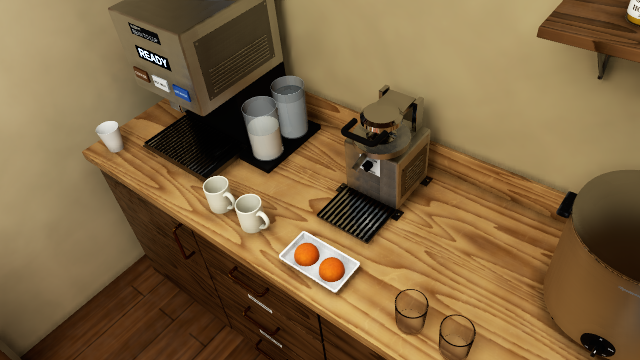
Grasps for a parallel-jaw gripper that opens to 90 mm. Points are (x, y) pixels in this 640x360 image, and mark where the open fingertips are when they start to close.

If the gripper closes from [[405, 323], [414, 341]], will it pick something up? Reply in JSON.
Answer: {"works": false, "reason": "finger_hits_object"}

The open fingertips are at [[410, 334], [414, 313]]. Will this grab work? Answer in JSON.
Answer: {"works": true}

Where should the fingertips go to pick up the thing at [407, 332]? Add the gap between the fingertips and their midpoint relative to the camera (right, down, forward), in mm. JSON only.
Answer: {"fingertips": [[392, 317], [429, 319]], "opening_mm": 87, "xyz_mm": [217, 332, 1199]}

